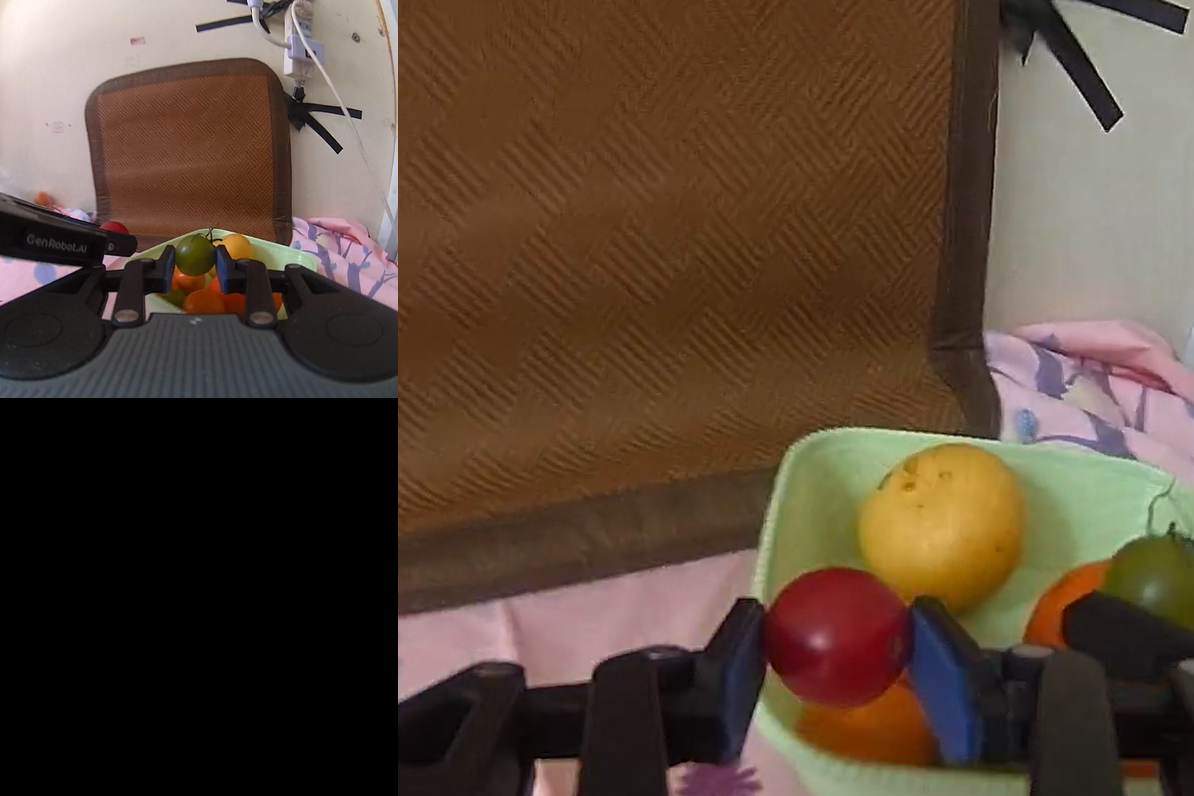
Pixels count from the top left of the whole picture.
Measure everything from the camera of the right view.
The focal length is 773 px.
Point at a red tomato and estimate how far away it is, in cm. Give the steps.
Pixel: (832, 627)
Opposite edges: (837, 568), (837, 707)
Apparent size = 707 - 568 = 139 px
Actual size: about 2.7 cm
Depth = focal length * actual size / apparent size = 773 * 2.7 / 139 = 15.0 cm
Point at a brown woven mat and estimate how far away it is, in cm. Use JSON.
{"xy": [593, 190], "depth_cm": 29.9}
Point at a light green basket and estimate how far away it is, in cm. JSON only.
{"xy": [883, 779], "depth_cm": 16.6}
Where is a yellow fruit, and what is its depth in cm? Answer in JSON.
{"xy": [941, 514], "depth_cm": 26.5}
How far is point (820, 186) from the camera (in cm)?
34.3
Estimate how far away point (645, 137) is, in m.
0.299
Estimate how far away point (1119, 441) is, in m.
0.414
